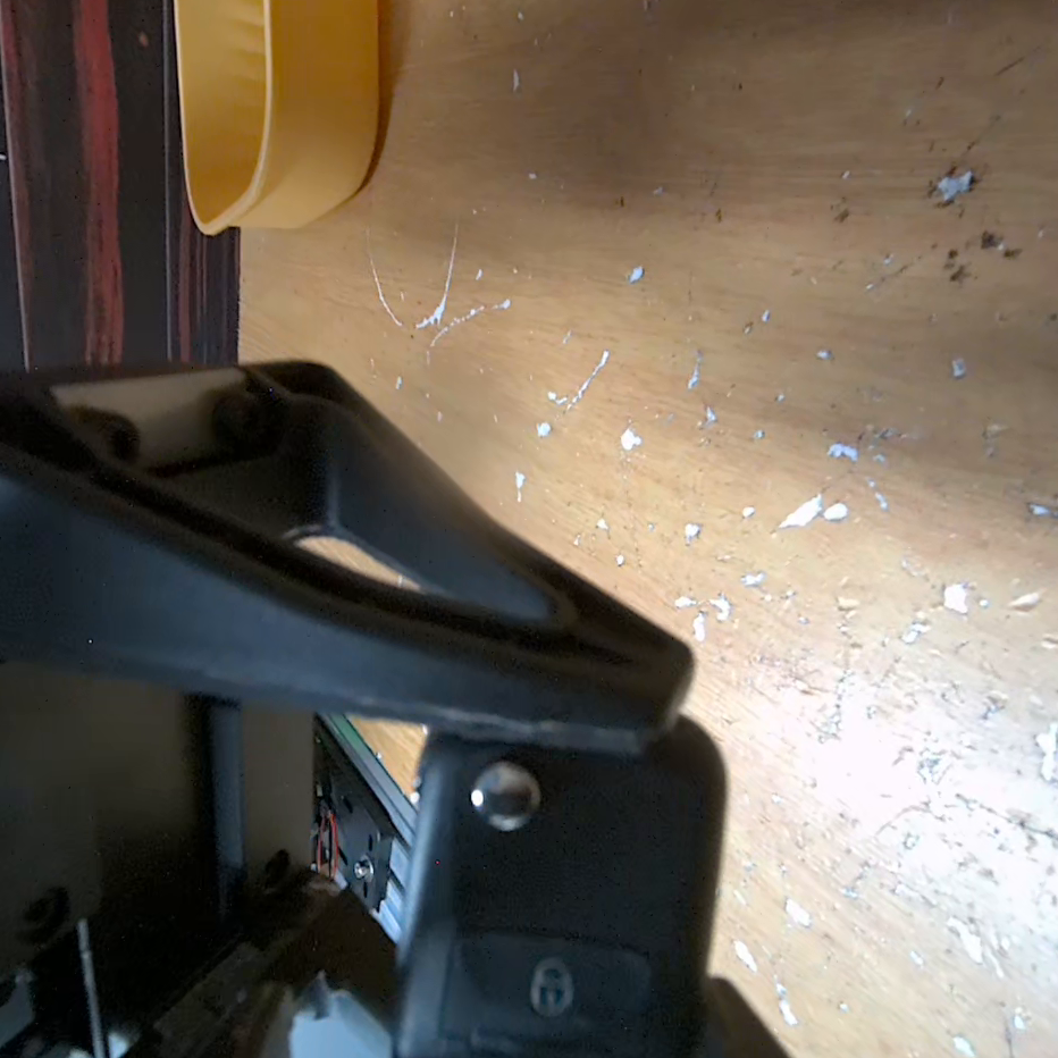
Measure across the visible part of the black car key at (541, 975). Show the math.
Real size ≈ 3.1 cm
Opposite edges: (400, 960), (700, 993)
Size in the image = √((700 − 400)² + (993 − 960)²) = 302 px
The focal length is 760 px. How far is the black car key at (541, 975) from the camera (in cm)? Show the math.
Depth = focal length × real size ÷ size in the image = 760 × 3.1 ÷ 302 = 7.8 cm
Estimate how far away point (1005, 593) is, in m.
0.178
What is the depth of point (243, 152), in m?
0.480
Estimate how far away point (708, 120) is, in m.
0.234
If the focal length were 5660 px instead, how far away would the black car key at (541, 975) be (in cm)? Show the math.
Depth = focal length × real size ÷ size in the image = 5660 × 3.1 ÷ 302 = 58.1 cm
